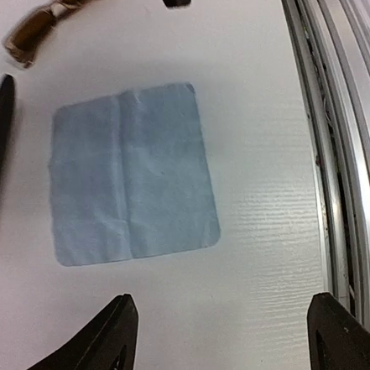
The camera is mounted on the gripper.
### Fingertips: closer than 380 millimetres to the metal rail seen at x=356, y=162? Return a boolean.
true

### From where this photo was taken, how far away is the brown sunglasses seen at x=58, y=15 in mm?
around 253 millimetres

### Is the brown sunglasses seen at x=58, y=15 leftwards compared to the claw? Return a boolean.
true

